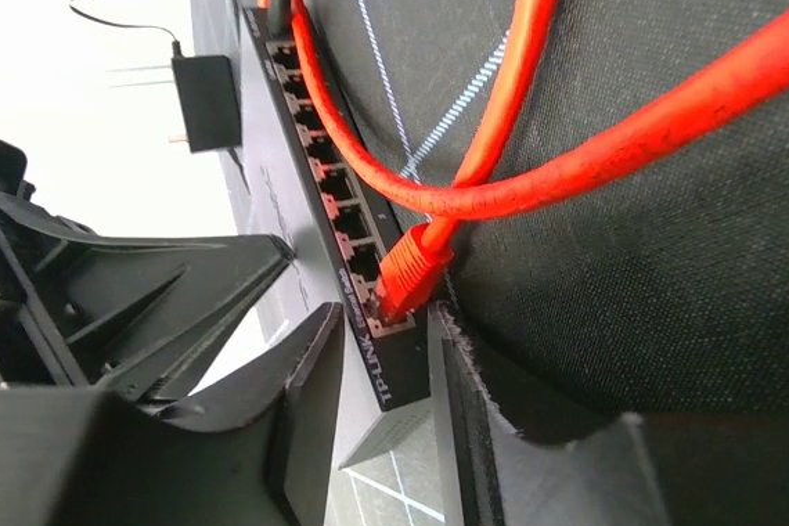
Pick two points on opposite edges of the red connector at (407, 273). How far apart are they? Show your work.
True size ~ 1.5 cm
Endpoints: (386, 255), (430, 294)
Apparent size = sqrt((430 - 386)**2 + (294 - 255)**2) = 59 px
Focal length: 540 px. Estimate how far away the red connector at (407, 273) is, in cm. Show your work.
Distance from the camera = focal length * true size / apparent size = 540 * 1.5 / 59 = 13.7 cm
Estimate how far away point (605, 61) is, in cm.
8.0
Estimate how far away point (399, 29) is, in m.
0.14
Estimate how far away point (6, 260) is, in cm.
20.1
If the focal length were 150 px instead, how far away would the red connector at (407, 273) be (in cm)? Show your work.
Distance from the camera = focal length * true size / apparent size = 150 * 1.5 / 59 = 3.8 cm
